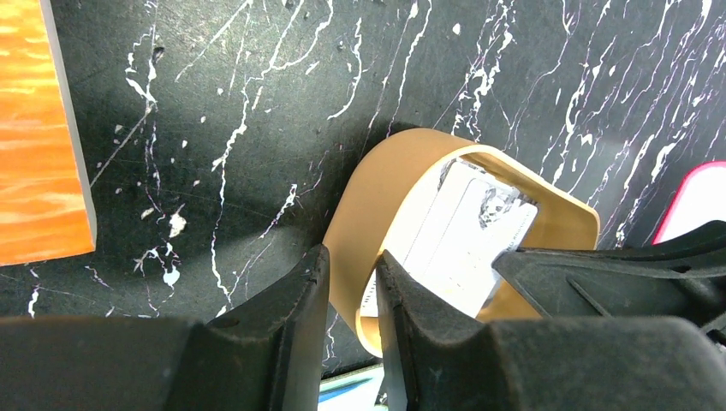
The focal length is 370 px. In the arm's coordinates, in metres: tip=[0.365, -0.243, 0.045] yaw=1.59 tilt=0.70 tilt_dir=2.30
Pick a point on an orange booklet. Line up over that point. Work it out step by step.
Orange booklet: at (46, 205)
Going straight down, the gripper lands at: (350, 252)
Offset right in the picture ≈ -0.088 m
Offset up in the picture ≈ 0.041 m
Picture right, in the arm's axes = (cos(yaw), sin(yaw)) = (cos(1.59), sin(1.59)) = (-0.019, 1.000)
Picture up, in the arm's axes = (-sin(yaw), cos(yaw)) = (-1.000, -0.019)
Move = offset right × picture right + offset up × picture up = -0.088 × (-0.019, 1.000) + 0.041 × (-1.000, -0.019) = (-0.039, -0.089) m
New position = tip + move = (0.365, -0.243) + (-0.039, -0.089) = (0.326, -0.332) m
Distance to move = √((-0.039)² + (-0.089)²) = 0.097 m
Lined up to begin with (within 0.02 m)? 0.097 ≥ 0.02, so no
